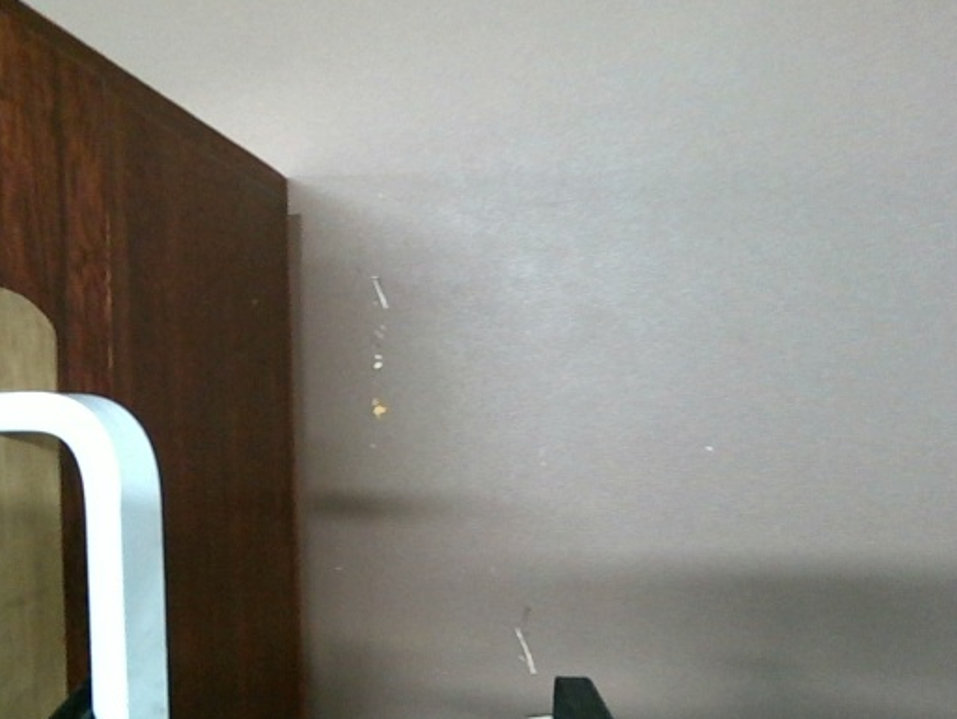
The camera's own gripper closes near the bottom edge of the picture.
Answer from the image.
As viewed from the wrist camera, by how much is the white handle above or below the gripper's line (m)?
up: 0.060
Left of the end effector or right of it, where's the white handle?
left
